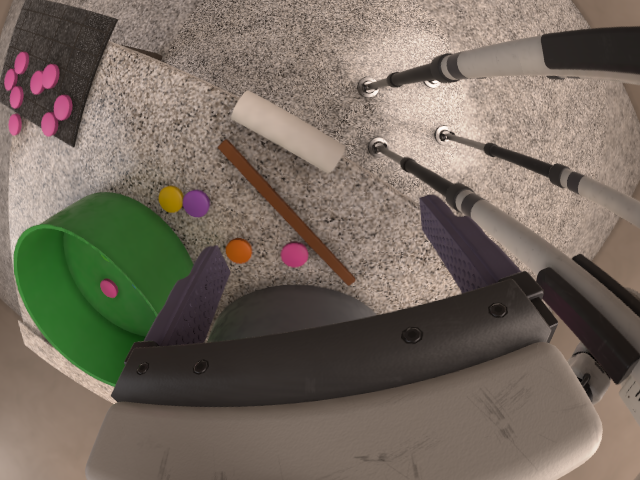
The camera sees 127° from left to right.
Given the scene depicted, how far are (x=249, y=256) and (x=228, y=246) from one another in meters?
0.055

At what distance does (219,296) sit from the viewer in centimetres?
14.1

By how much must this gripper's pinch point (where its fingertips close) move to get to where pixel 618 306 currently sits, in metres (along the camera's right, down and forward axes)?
(0.309, 0.070, 0.024)

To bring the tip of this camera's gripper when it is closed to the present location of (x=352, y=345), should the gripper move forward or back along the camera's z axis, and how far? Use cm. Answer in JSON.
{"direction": "back", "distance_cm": 9.4}

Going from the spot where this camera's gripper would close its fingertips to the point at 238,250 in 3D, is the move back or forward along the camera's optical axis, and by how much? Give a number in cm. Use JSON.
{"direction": "forward", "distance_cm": 50.6}

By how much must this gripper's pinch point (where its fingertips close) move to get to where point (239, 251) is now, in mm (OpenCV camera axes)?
(-188, 29, 507)

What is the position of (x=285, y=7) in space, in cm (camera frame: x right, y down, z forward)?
(-15.0, -101.3, 96.6)

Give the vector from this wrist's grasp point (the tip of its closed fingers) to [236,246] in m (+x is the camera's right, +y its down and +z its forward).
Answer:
(-0.194, 0.017, 0.501)

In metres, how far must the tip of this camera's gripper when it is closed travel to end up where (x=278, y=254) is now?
0.542

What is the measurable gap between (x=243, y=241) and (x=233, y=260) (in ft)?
0.189

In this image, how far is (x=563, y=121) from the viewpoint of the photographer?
1177 millimetres

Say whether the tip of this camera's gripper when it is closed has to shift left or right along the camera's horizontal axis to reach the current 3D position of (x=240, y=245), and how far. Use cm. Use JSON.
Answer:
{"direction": "left", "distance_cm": 18.4}

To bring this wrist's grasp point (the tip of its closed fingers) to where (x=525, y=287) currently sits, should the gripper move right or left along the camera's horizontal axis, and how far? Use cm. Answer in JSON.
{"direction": "right", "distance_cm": 6.2}

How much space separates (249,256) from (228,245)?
0.056 metres

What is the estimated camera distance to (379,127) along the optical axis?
123.0 centimetres

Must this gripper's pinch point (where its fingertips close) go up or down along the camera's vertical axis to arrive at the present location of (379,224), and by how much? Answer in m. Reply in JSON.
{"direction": "up", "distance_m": 0.034}

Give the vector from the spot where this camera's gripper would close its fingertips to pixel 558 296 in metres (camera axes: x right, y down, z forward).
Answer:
(0.269, 0.065, 0.089)

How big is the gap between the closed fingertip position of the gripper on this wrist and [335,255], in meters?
0.541

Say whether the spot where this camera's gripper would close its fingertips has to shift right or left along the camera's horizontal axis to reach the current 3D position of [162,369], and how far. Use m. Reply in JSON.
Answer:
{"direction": "left", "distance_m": 0.041}

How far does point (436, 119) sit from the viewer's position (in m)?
1.211
